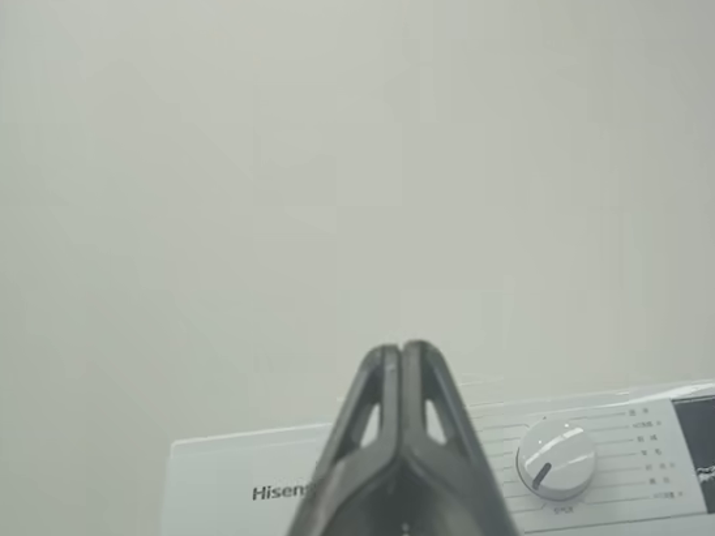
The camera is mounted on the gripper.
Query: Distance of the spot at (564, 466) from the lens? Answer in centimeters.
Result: Roughly 46.9 centimeters
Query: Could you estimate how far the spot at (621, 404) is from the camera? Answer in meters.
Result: Roughly 0.493 meters
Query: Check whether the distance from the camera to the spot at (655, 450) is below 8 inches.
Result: No
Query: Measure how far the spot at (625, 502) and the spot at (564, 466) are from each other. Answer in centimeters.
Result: Roughly 5.1 centimeters
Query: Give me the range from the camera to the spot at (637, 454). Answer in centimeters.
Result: Roughly 46.8 centimeters
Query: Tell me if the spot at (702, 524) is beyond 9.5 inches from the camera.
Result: Yes
